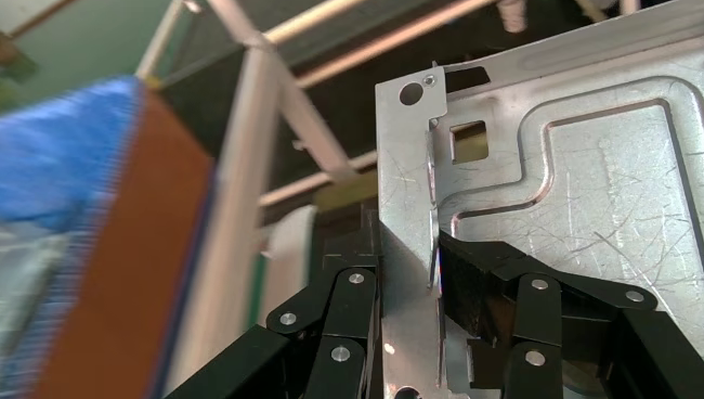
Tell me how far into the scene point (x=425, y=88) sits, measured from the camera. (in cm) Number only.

17.3

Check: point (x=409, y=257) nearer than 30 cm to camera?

Yes

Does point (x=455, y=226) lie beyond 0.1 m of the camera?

Yes

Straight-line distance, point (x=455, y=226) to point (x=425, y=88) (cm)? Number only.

5.4

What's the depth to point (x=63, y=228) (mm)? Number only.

346

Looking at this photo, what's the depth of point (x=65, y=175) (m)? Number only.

0.376

